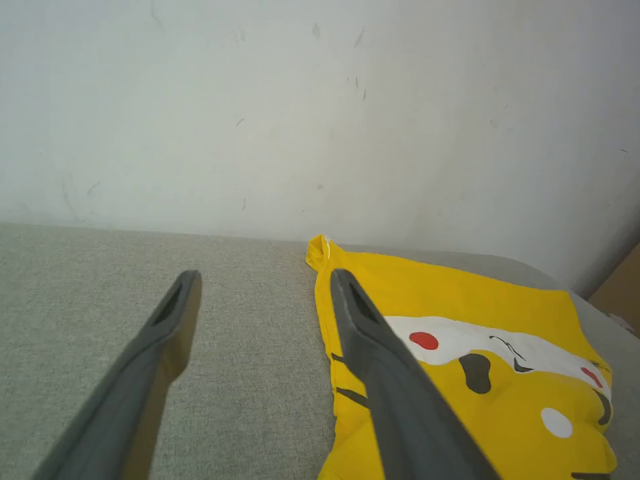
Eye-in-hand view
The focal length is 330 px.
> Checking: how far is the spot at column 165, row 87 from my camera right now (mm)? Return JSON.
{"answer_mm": 410}
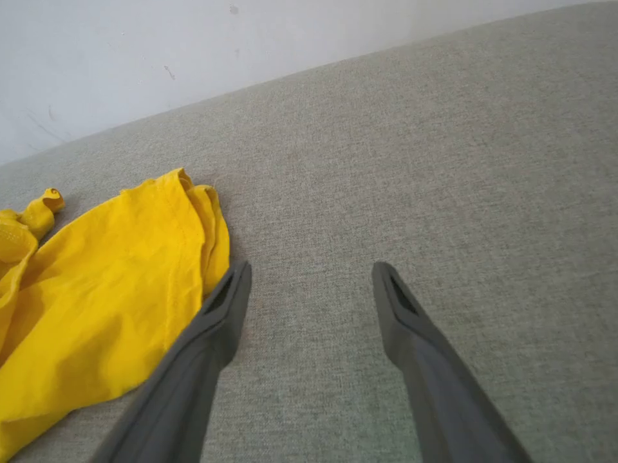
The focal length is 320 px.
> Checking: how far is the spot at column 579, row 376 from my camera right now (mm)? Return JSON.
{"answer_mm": 114}
